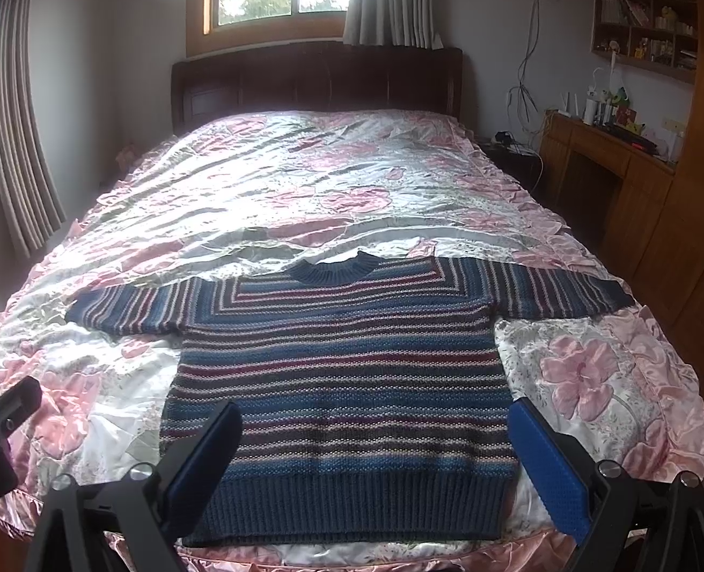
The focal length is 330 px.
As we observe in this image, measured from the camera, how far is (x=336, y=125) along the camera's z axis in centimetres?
150.3

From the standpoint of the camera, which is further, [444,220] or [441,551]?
[444,220]

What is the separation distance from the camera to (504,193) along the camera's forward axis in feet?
3.201

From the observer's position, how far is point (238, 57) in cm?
151.7

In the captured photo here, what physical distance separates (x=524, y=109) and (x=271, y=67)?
1.661m

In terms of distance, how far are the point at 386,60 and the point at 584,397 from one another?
1909 millimetres

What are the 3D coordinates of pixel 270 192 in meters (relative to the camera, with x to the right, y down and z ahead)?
(-0.268, -0.307, 1.033)

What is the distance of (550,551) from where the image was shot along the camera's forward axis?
0.240 m

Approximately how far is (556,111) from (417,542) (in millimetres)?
2480

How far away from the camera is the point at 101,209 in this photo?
0.959 m

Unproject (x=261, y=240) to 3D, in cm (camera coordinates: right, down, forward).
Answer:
(-22.6, -11.4, 80.3)

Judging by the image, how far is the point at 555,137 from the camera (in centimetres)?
178.1

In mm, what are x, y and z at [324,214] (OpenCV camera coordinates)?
(-77, -196, 898)

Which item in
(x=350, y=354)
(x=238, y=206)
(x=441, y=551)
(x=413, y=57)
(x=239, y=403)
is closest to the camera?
(x=441, y=551)

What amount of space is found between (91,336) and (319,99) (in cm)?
168.6

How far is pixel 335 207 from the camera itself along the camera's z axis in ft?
3.040

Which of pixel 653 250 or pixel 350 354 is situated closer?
pixel 350 354

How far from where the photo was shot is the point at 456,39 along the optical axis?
1560 mm

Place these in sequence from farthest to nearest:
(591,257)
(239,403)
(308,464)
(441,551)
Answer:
(591,257)
(239,403)
(308,464)
(441,551)

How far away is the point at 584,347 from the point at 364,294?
404mm

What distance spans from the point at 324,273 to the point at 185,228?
48.4 centimetres

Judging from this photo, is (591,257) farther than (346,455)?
Yes

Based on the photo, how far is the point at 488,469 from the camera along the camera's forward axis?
32.1 cm
